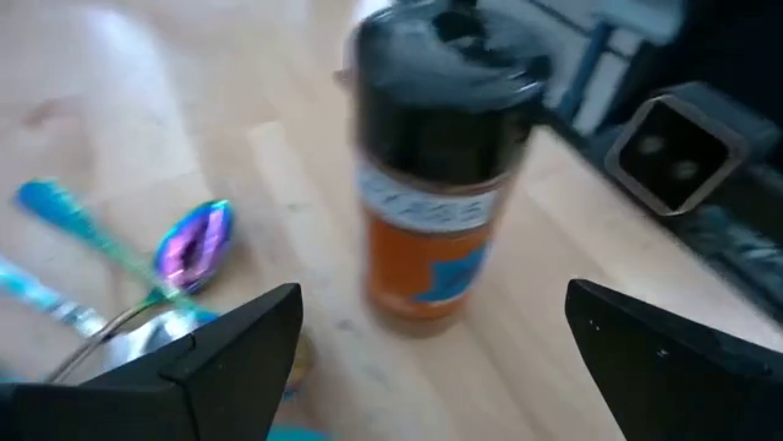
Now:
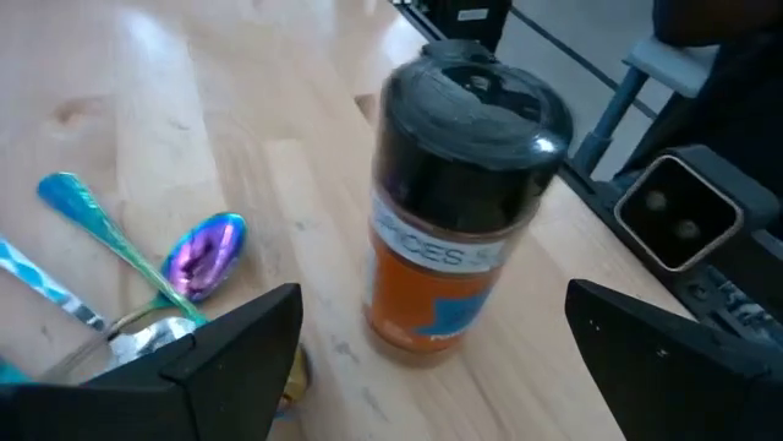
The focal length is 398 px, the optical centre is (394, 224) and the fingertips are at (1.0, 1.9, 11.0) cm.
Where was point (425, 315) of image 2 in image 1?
[422, 280]
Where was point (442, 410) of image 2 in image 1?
[450, 379]
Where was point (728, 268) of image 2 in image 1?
[731, 205]
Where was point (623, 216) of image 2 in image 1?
[620, 163]
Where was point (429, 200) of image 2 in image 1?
[412, 153]
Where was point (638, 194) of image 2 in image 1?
[633, 139]
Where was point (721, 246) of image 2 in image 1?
[722, 183]
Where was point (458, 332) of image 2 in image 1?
[459, 295]
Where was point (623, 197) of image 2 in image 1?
[614, 146]
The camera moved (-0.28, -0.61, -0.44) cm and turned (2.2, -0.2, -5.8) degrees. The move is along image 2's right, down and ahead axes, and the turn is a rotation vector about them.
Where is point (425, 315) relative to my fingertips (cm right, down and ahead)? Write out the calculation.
Same point in image 1: (422, 280)
Lens distortion: small
Without the rotation = (422, 280) rotated by (-2.2, 0.2, 5.8) degrees = (417, 298)
Disparity in y = 298 − 315 = -17 px
Pixels from centre = 298 − 224 = 74 px
Depth = (focal length × move down − pixels from centre × move ahead) ÷ disparity = (398 × (-0.61) − 74 × (-0.44)) ÷ (-17) = (-242.78 − (-32.56)) ÷ (-17) = -210.22 ÷ (-17) = 12.4 cm
Right of the camera = (x − centre x) × depth ÷ focal length = (425 − 394) × 12.4 ÷ 398 = 1.0 cm
Down from the camera = (y − centre y) × depth ÷ focal length = (315 − 224) × 12.4 ÷ 398 = 2.8 cm
Offset = (right, down, depth) − fingertips = (1.0, 2.8, 12.4) − (1.0, 1.9, 11.0) = (0.0, 0.9, 1.4) cm
Between the fingers? maybe
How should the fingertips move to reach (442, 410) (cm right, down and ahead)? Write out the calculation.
Same point in image 1: (450, 379)
Lens distortion: small
Without the rotation = (450, 379) rotated by (-2.2, 0.2, 5.8) degrees = (435, 402)
Disparity in y = 402 − 410 = -8 px, too small to triangulate
Depth by eye ≈ 14.3 cm
Right of the camera = (x − centre x) × depth ÷ focal length = (442 − 394) × 14.3 ÷ 398 = 1.7 cm
Down from the camera = (y − centre y) × depth ÷ focal length = (410 − 224) × 14.3 ÷ 398 = 6.7 cm
Offset = (right, down, depth) − fingertips = (1.7, 6.7, 14.3) − (1.0, 1.9, 11.0) = (0.7, 4.8, 3.3) cm
Between the fingers? no
